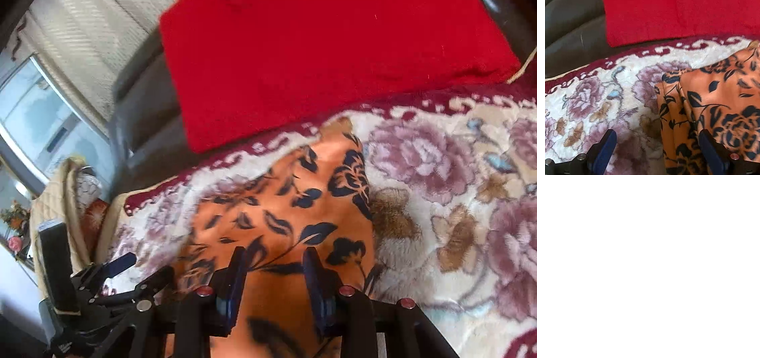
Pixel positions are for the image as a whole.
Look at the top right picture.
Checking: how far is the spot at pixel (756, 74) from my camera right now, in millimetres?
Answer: Around 155 millimetres.
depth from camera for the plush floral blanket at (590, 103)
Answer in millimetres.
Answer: Depth: 272 millimetres.
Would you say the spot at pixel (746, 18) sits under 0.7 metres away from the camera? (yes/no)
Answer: Yes.
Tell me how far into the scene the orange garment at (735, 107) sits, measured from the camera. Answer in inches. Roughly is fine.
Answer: Around 5 inches.
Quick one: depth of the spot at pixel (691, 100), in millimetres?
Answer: About 161 millimetres from the camera.
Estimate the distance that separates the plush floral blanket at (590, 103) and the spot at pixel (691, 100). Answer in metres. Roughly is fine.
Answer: About 0.23 metres apart.
